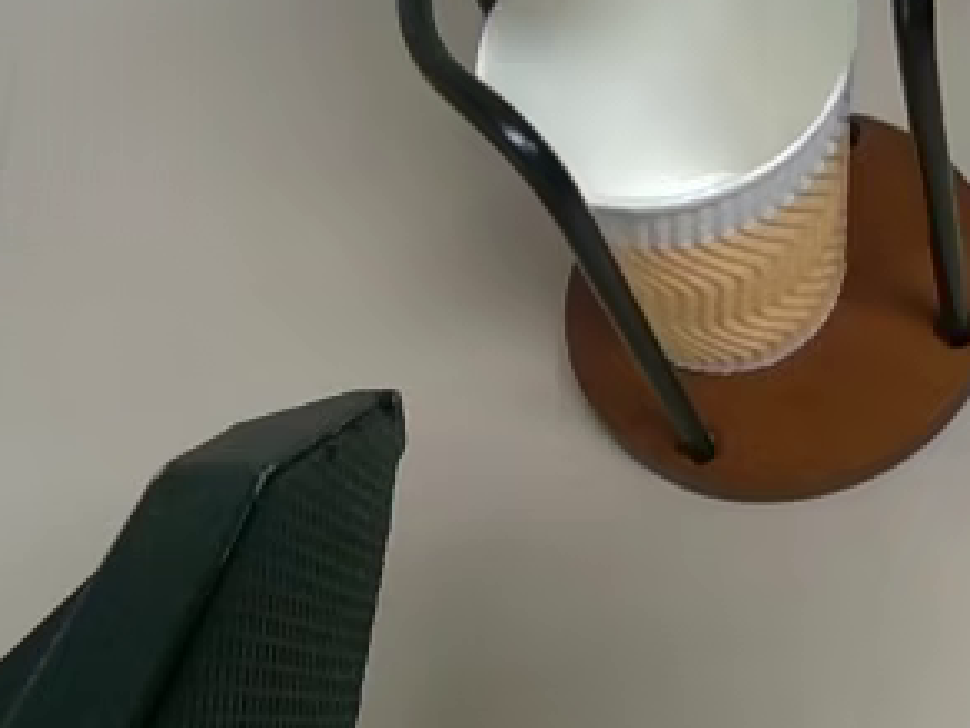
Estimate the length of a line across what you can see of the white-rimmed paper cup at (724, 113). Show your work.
Actual size ≈ 5.7 cm
Opposite edges: (590, 204), (855, 26)
Apparent size = √((855 - 590)² + (204 - 26)²) = 319 px
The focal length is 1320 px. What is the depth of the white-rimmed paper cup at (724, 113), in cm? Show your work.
Distance = focal length × actual size / apparent size = 1320 × 5.7 / 319 = 23.6 cm
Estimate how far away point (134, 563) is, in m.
0.07
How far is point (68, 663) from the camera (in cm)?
6.5
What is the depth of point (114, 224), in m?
0.38
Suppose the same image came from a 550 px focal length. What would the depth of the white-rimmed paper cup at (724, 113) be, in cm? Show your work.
Distance = focal length × actual size / apparent size = 550 × 5.7 / 319 = 9.8 cm
